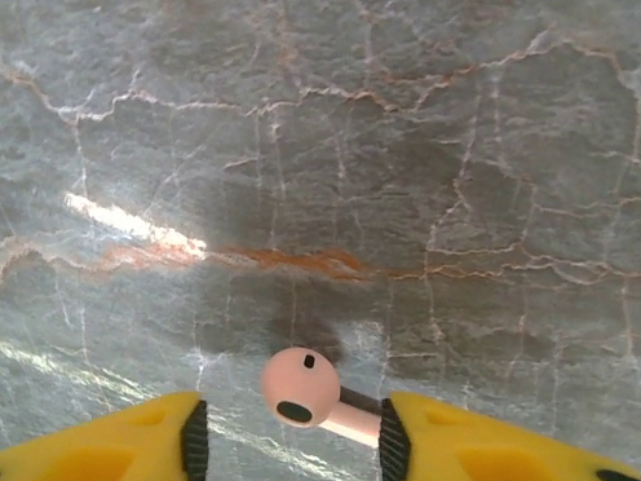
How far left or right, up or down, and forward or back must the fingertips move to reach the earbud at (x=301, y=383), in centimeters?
0.1 cm right, 0.5 cm up and 0.3 cm forward

